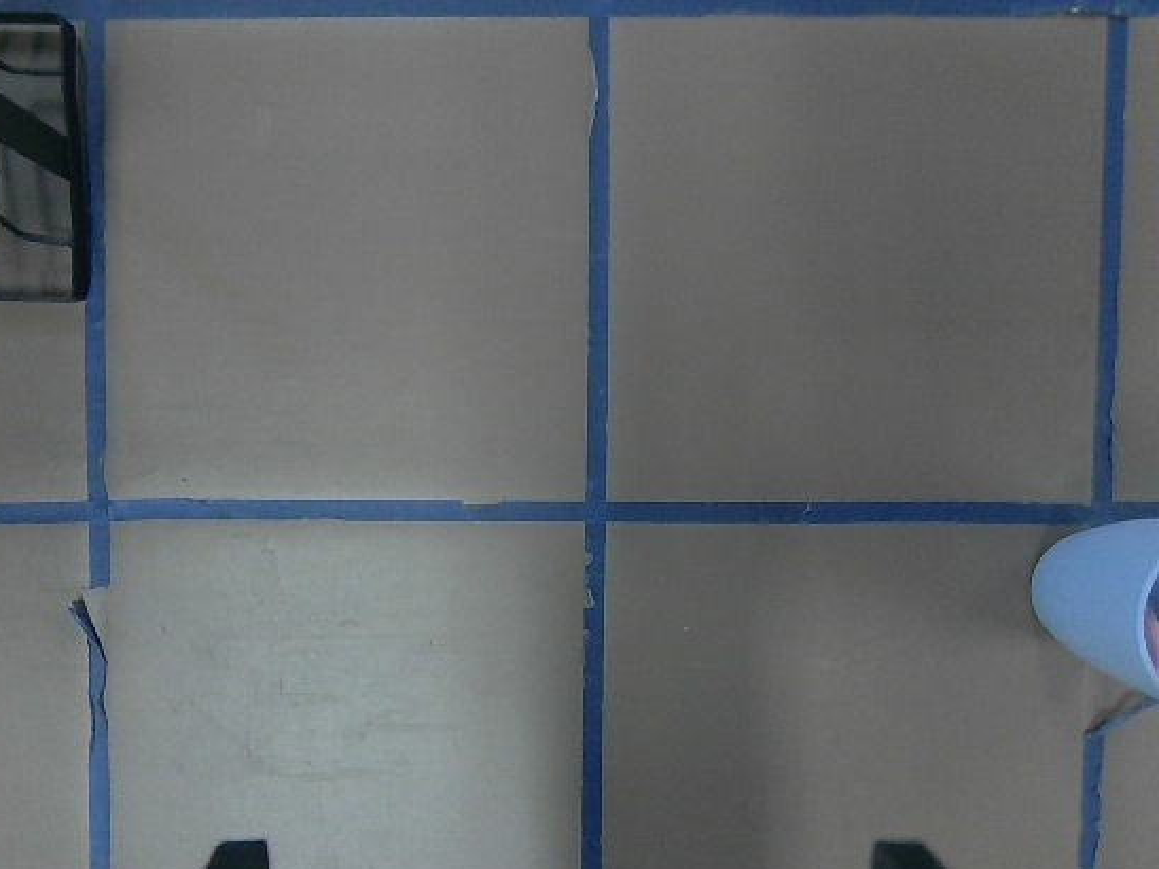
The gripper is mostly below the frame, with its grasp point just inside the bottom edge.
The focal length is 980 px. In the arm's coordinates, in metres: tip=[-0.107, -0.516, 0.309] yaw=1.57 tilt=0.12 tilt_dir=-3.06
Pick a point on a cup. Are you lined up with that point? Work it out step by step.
Cup: at (1102, 603)
Where the gripper would land: (525, 635)
Offset right in the picture ~ 0.233 m
Offset up in the picture ~ 0.017 m
Picture right, in the arm's axes = (cos(yaw), sin(yaw)) = (cos(1.57), sin(1.57)) = (0.001, 1.000)
Picture up, in the arm's axes = (-sin(yaw), cos(yaw)) = (-1.000, 0.001)
Move = offset right * picture right + offset up * picture up = 0.233 * (0.001, 1.000) + 0.017 * (-1.000, 0.001) = (-0.017, 0.233) m
Target = tip + move = (-0.107, -0.516) + (-0.017, 0.233) = (-0.124, -0.283) m
Length of the move = sqrt((-0.017)**2 + 0.233**2) = 0.234 m
Lined up (within 0.02 m)? 0.234 >= 0.02, so no
